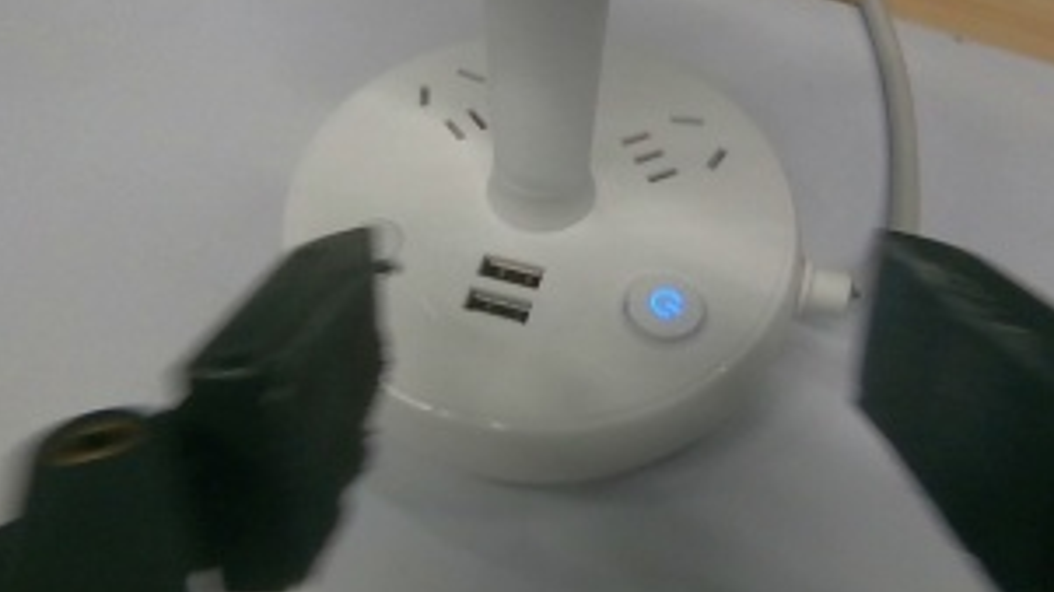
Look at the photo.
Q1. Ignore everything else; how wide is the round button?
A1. 15mm

